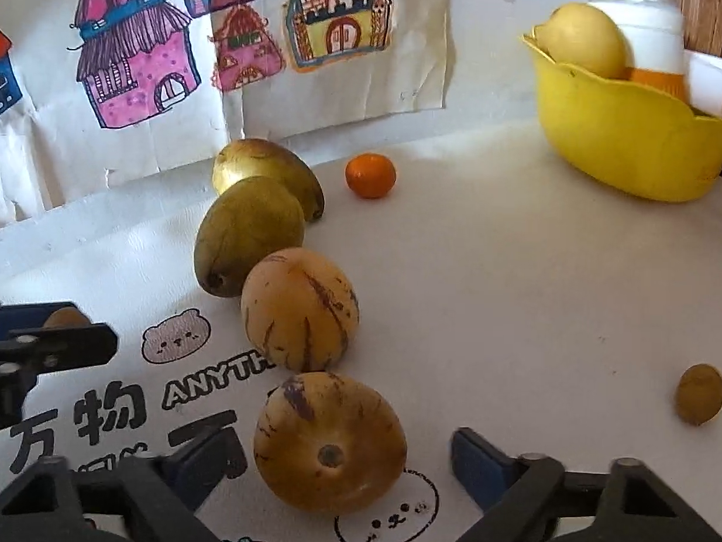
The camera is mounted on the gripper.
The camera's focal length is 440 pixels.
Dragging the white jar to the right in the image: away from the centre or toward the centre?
away from the centre

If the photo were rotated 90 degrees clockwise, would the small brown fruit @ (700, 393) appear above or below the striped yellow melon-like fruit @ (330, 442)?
below

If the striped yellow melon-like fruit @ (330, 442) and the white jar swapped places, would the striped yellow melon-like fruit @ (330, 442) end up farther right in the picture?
yes

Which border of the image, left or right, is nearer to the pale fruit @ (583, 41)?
right

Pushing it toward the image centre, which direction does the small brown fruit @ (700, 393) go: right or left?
left

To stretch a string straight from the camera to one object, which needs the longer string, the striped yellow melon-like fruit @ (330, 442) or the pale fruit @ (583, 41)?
the pale fruit

